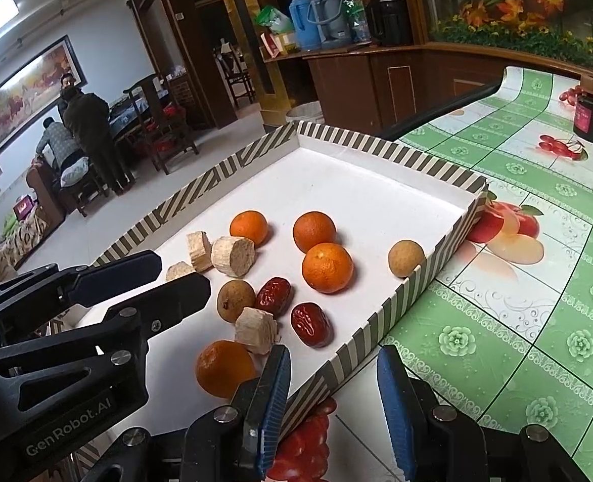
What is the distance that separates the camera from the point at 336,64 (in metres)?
1.339

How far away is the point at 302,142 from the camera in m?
0.348

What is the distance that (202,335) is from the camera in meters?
0.204

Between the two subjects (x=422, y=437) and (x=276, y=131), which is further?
(x=276, y=131)

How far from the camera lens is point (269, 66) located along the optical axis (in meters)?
1.840

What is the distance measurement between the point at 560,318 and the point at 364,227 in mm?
158

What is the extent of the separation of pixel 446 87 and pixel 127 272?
1.410 meters

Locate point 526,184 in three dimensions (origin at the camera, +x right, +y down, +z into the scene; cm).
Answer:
(21.2, -6.0, 23.2)

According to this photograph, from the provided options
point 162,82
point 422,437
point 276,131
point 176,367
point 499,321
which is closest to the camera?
point 422,437

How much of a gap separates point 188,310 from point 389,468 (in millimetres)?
122

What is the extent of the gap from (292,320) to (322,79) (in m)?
1.580

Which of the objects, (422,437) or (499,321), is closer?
(422,437)

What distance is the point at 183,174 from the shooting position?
105.43 inches

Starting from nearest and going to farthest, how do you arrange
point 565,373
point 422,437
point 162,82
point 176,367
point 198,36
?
point 422,437 → point 565,373 → point 176,367 → point 198,36 → point 162,82

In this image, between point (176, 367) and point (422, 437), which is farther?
point (176, 367)

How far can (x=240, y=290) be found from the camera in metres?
0.196

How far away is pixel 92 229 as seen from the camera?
8.484 feet

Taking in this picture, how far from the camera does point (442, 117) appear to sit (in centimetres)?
37.0

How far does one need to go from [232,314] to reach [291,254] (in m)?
0.069

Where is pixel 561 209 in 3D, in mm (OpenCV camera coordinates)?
(227, -36, 198)

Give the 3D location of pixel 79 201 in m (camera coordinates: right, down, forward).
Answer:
(-2.647, -0.555, 3.117)

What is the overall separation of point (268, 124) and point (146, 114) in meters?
1.515

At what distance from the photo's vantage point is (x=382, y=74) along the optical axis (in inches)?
48.15
